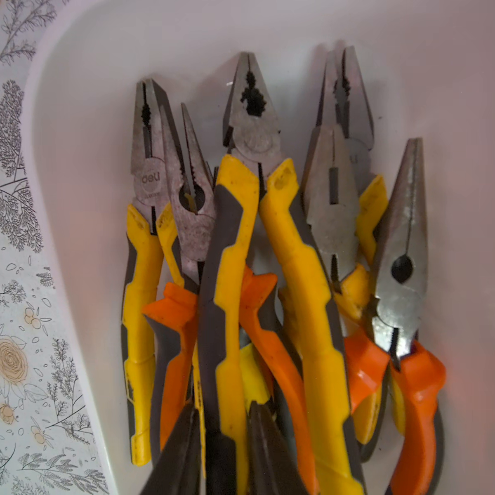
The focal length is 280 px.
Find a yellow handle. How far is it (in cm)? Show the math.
Location: (143, 269)
Opposite edges: (133, 463), (145, 220)
Size in the image = sqrt((145 - 133)^2 + (463 - 220)^2) = 243 px
Physical size ≈ 11.5 cm
Distance from the camera = focal length * physical size / size in the image = 280 * 11.5 / 243 = 13.3 cm
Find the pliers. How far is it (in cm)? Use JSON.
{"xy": [256, 176], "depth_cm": 10.7}
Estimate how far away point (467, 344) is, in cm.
9.4
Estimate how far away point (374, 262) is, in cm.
11.1
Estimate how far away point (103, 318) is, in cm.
13.5
